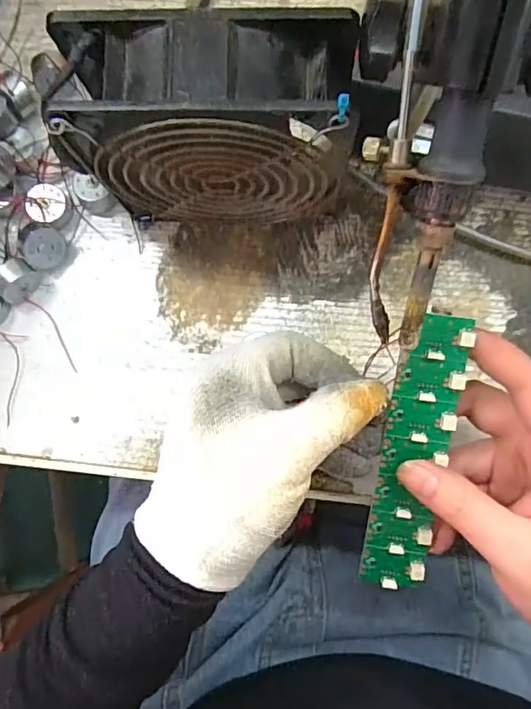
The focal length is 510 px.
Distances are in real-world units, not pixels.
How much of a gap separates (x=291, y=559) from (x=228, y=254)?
0.817 feet

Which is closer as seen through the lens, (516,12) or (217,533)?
(516,12)

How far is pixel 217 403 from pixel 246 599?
0.736 feet

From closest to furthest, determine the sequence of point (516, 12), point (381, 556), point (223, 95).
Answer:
point (516, 12)
point (223, 95)
point (381, 556)

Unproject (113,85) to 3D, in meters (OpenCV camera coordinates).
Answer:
(-0.059, -0.104, 0.199)

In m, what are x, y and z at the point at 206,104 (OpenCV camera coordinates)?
(-0.022, -0.093, 0.190)

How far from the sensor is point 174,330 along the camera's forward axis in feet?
0.997

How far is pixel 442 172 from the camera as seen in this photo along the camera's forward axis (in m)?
0.174

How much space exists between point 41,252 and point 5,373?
0.247ft

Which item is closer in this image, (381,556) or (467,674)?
(381,556)

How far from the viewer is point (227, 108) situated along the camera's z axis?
191mm

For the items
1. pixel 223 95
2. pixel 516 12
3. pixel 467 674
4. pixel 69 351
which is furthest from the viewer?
pixel 467 674

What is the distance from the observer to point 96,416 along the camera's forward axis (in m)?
0.300

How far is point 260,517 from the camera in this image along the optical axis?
0.655ft

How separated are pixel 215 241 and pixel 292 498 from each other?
0.169m

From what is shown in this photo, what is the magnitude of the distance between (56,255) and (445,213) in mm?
223

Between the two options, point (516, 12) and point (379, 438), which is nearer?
point (516, 12)

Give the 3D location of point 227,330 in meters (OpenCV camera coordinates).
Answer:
(-0.023, -0.014, 0.303)

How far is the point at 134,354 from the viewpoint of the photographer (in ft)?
0.994

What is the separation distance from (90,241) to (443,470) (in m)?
0.237

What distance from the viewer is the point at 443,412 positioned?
0.235m

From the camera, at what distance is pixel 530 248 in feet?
0.980

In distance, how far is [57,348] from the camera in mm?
305
